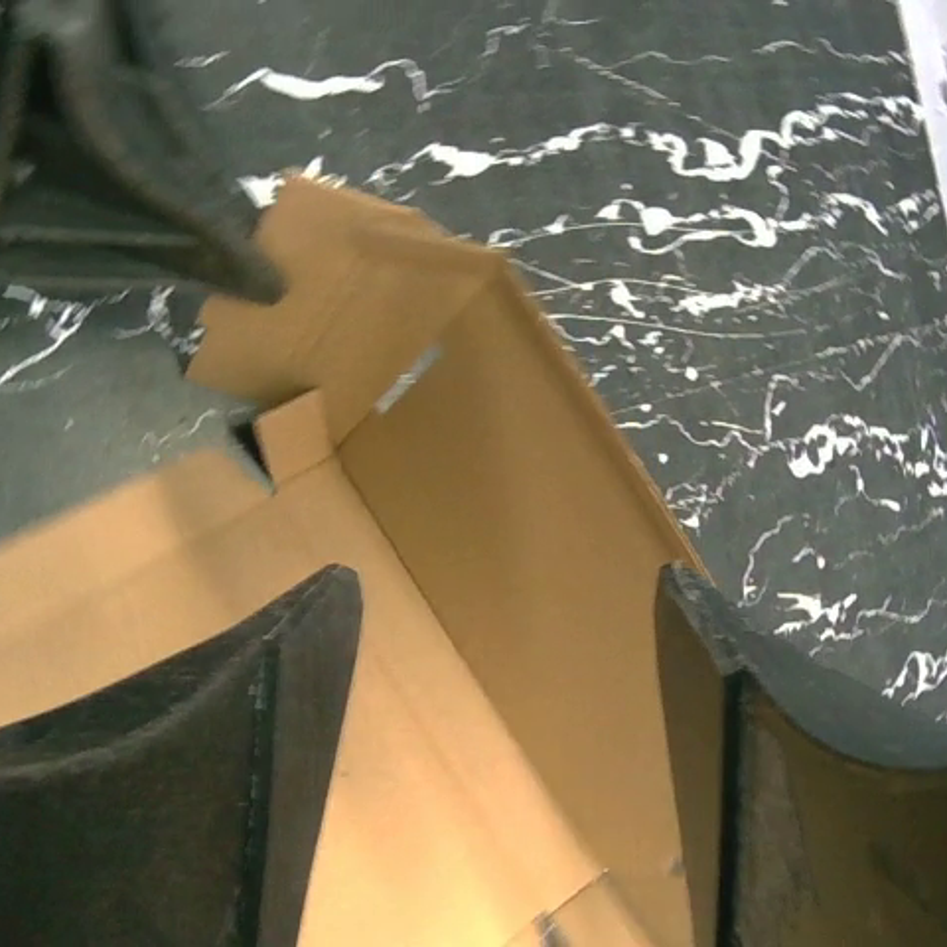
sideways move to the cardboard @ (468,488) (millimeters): 18 left
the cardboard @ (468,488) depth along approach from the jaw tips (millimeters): 108
